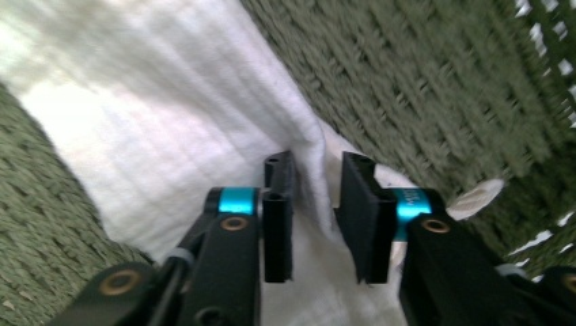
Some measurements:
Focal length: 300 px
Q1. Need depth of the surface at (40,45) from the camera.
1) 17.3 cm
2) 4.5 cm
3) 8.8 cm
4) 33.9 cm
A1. 3) 8.8 cm

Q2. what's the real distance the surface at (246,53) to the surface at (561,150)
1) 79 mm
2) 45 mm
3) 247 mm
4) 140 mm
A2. 4) 140 mm

